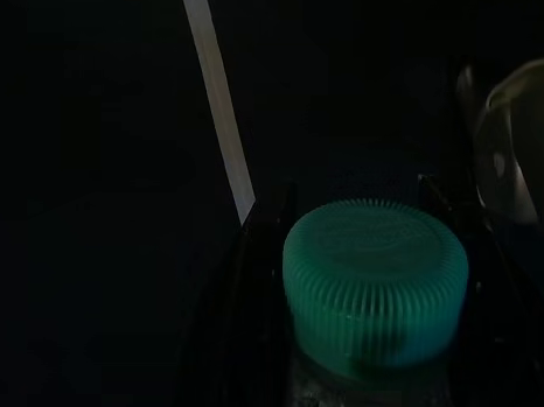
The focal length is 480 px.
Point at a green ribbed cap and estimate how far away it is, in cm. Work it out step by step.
Position in the image: (375, 271)
Edge pixels: (288, 305), (467, 265)
Size in the image = sqrt((467 - 288)**2 + (305 - 265)**2) = 183 px
Real size ~ 2.7 cm
Distance from the camera = focal length * real size / size in the image = 480 * 2.7 / 183 = 7.1 cm
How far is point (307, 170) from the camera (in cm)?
62.4
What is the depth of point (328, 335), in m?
0.064
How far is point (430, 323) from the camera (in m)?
0.064
